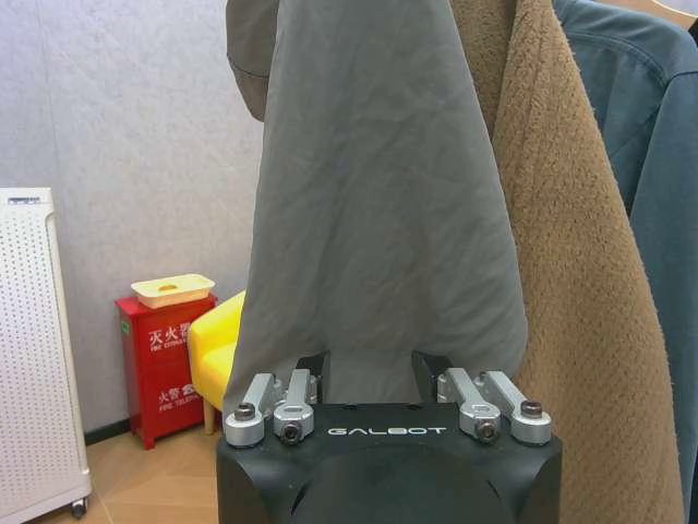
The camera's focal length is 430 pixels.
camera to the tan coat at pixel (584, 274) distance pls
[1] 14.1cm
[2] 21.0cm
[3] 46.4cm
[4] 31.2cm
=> [2]
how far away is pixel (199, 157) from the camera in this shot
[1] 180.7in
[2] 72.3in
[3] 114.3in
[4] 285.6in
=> [2]
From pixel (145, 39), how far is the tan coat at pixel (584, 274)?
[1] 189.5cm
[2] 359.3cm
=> [1]
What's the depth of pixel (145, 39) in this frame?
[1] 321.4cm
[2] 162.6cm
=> [2]
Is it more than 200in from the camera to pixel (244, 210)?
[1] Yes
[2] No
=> [2]
